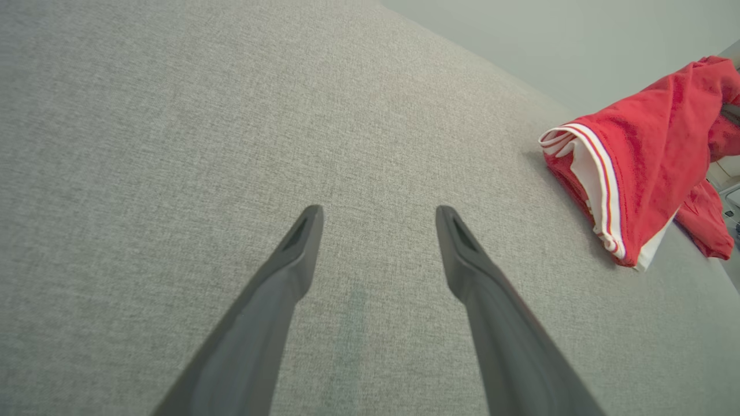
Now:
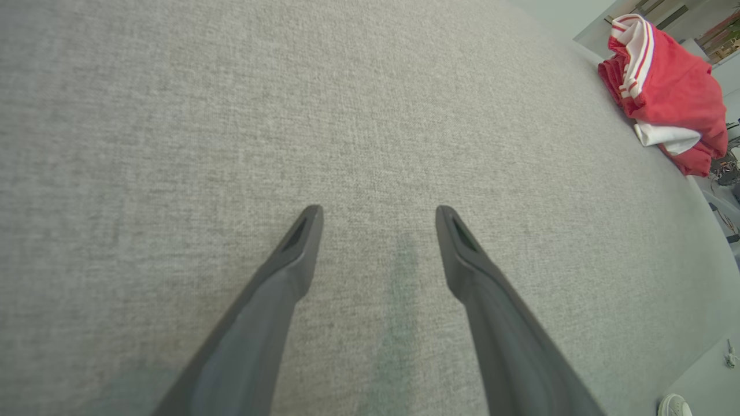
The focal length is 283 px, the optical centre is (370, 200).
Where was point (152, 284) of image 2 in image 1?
[343, 219]
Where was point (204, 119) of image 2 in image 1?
[368, 149]
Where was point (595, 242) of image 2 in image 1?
[600, 277]
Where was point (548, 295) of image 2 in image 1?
[557, 300]
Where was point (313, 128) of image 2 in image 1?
[418, 162]
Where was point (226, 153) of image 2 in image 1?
[377, 167]
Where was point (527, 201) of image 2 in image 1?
[546, 234]
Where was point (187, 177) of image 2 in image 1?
[360, 174]
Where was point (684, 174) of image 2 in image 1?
[706, 256]
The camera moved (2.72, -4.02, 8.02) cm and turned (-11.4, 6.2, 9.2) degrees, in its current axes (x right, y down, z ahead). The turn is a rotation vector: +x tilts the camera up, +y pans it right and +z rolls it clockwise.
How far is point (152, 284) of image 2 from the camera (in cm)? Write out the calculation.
In image 1: (343, 219)
Lens distortion: small
Corrected for the turn = (343, 219) rotated by (11.4, -6.2, -9.2) degrees = (310, 169)
Shift in x = 310 − 152 = 158 px
Pixels from centre = 310 − 370 = -60 px
Depth = (focal length × move right − pixels from centre × move ahead) ÷ shift = (283 × 2.72 − (-60) × 8.02) ÷ 158 = (769.76 − (-481.2)) ÷ 158 = 1250.96 ÷ 158 = 7.9 cm
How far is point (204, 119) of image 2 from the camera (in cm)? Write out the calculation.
In image 1: (368, 149)
Lens distortion: small
Corrected for the turn = (368, 149) rotated by (11.4, -6.2, -9.2) degrees = (323, 91)
Shift in x = 323 − 204 = 119 px
Pixels from centre = 323 − 370 = -47 px
Depth = (focal length × move right − pixels from centre × move ahead) ÷ shift = (283 × 2.72 − (-47) × 8.02) ÷ 119 = (769.76 − (-376.94)) ÷ 119 = 1146.7 ÷ 119 = 9.6 cm
